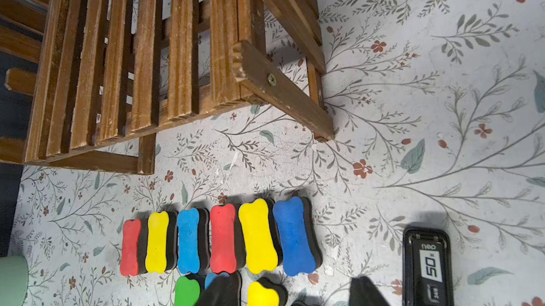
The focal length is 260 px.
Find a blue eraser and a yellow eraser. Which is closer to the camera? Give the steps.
Blue eraser: pixel (303, 258), depth ≈ 26.3 cm
Yellow eraser: pixel (254, 211), depth ≈ 29.9 cm
Depths: 26.3 < 29.9
Closer: blue eraser
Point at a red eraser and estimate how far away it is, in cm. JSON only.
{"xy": [131, 228], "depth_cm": 37.8}
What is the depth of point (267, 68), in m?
0.170
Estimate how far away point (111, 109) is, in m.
0.225
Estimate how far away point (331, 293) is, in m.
0.265
